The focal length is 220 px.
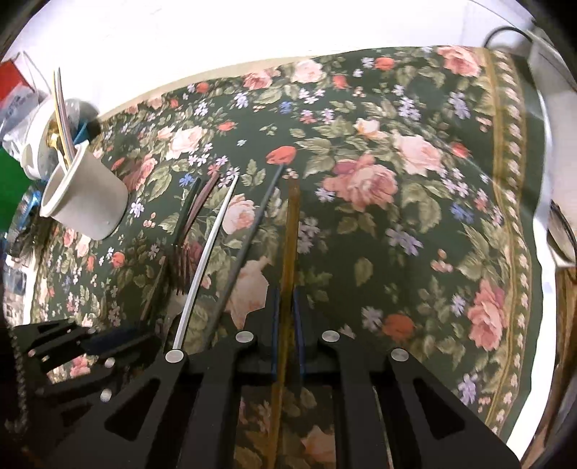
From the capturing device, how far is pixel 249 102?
24.2 centimetres

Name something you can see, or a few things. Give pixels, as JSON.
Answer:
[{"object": "amber chopstick", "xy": [290, 231]}, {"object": "cup", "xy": [87, 198]}, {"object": "white tub", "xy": [32, 144]}]

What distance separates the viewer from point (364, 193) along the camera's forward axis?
0.17 m

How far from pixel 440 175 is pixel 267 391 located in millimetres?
230

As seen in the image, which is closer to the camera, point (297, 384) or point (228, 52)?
point (297, 384)

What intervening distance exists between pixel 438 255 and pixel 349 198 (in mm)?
84

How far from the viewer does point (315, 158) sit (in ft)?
0.63

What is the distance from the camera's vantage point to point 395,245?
0.14m

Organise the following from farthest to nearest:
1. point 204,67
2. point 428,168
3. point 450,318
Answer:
1. point 204,67
2. point 428,168
3. point 450,318

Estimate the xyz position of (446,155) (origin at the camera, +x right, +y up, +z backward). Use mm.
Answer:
(168, 85, -171)

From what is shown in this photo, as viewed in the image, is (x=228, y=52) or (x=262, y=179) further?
(x=228, y=52)

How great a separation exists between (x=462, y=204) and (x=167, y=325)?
27.8 cm

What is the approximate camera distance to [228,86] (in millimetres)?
260

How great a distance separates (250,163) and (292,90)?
0.12 meters

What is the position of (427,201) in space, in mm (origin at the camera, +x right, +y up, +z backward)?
(122, 31, -156)

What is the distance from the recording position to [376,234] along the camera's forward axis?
15.0 centimetres

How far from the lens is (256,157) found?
0.671ft

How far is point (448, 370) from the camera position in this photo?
0.11m
